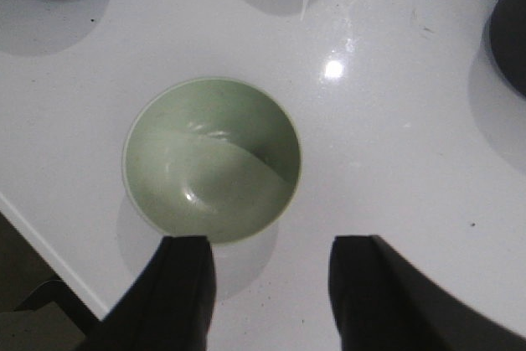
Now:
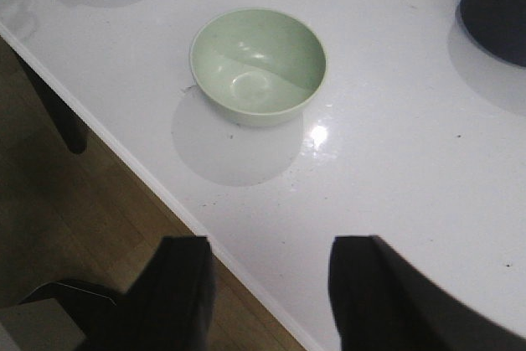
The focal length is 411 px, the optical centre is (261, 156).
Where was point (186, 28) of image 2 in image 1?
[131, 83]
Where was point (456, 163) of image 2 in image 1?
[467, 265]
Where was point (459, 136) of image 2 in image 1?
[473, 224]
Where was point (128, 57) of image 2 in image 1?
[59, 131]
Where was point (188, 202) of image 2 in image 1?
hidden
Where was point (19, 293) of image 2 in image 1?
[24, 281]
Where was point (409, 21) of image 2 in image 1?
[420, 52]
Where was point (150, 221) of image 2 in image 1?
hidden
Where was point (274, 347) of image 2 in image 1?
hidden
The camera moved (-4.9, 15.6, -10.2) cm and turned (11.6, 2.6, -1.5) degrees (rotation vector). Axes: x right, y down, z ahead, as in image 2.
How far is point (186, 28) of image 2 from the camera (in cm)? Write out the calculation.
In image 1: (131, 83)
Lens distortion: small
Without the rotation = (131, 83) rotated by (-11.6, -2.6, 1.5) degrees = (113, 163)
Shift in y = 163 - 28 = 135 px
Pixels from centre = 163 - 156 = 7 px
Depth = (focal length * move down - pixels from centre * move ahead) / shift = (411 * 15.6 - 7 * (-10.2)) / 135 = (6411.6 - (-71.4)) / 135 = 6483 / 135 = 48.0 cm
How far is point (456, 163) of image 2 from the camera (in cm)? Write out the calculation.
In image 1: (467, 265)
Lens distortion: small
Without the rotation = (467, 265) rotated by (-11.6, -2.6, 1.5) degrees = (455, 362)
Shift in y = 362 - 163 = 199 px
Pixels from centre = 362 - 156 = 206 px
Depth = (focal length * move down - pixels from centre * move ahead) / shift = (411 * 15.6 - 206 * (-10.2)) / 199 = (6411.6 - (-2101.2)) / 199 = 8512.8 / 199 = 42.8 cm
